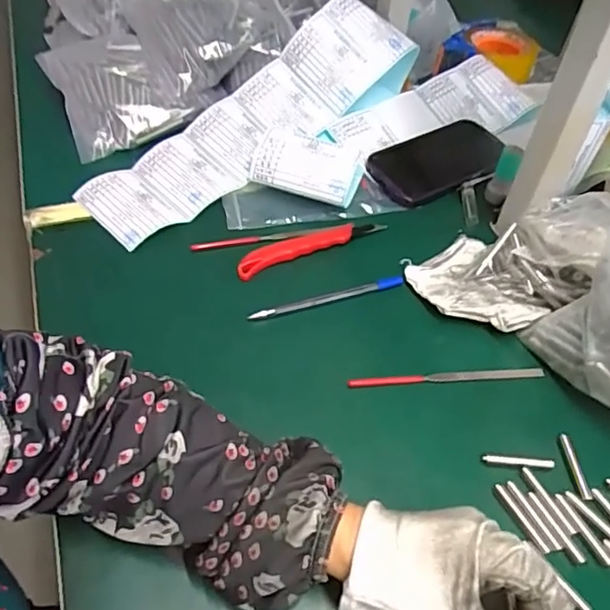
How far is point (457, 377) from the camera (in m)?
0.440
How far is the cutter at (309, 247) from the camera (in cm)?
53.0
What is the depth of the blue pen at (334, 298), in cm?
49.0
